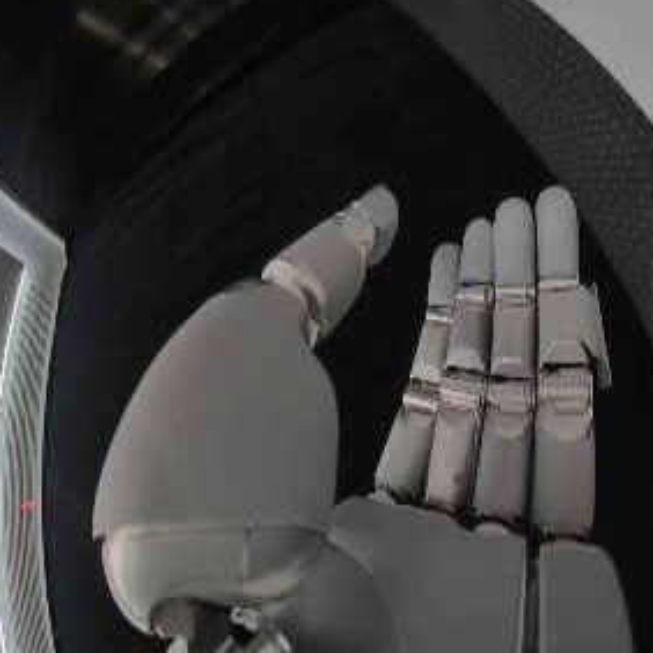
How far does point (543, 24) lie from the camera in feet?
0.603

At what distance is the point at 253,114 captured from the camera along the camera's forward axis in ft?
3.917

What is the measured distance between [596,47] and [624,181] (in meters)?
0.091

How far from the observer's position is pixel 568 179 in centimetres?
25.4

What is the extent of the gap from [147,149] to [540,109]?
174.4cm

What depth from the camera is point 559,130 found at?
0.234 metres

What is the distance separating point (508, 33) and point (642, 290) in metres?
0.246

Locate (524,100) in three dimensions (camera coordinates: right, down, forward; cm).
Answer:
(21.5, -20.2, 26.9)

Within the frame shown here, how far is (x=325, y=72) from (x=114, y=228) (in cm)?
108.4

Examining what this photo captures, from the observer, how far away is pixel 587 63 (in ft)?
0.522

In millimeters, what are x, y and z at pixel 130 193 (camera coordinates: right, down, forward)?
(-965, -511, 1335)

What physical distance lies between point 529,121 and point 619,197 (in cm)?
13.7

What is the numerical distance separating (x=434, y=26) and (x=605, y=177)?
33.6 centimetres

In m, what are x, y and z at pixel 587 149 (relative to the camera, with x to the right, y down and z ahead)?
(0.233, -0.130, 0.205)

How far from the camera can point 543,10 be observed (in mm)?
174

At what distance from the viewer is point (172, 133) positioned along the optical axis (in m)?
1.413

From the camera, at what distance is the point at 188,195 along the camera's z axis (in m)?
1.125

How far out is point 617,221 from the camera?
0.199 meters
